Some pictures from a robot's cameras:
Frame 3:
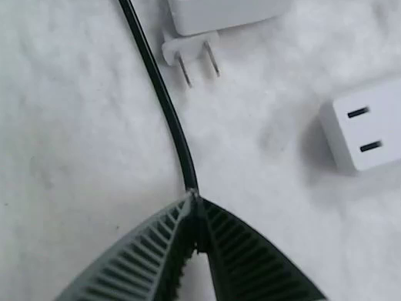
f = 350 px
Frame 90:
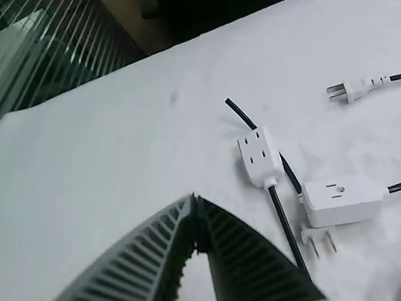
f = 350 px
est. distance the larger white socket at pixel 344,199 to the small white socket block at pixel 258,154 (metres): 0.082
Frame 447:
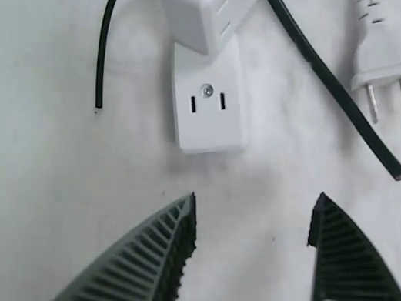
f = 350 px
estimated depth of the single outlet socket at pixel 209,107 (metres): 0.137
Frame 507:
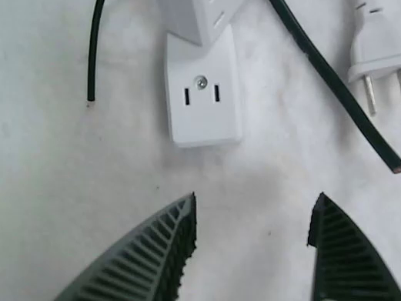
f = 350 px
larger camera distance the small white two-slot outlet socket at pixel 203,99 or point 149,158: point 149,158
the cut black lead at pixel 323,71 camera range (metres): 0.136
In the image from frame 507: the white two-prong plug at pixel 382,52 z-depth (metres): 0.124
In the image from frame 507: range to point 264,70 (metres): 0.147
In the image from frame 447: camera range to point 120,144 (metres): 0.172
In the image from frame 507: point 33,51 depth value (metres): 0.183
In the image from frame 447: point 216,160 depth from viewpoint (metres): 0.157
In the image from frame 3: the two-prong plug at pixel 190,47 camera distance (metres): 0.147
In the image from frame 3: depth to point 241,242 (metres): 0.106
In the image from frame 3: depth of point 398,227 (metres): 0.122
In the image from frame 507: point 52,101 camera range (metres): 0.180
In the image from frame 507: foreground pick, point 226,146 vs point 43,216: point 226,146
